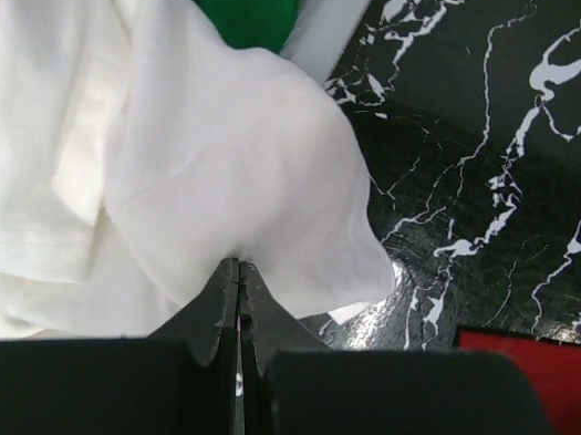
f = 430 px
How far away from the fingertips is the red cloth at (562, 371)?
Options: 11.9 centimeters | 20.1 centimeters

11.9 centimeters

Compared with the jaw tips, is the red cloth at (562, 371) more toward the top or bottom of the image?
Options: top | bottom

bottom

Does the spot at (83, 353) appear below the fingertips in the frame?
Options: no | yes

yes

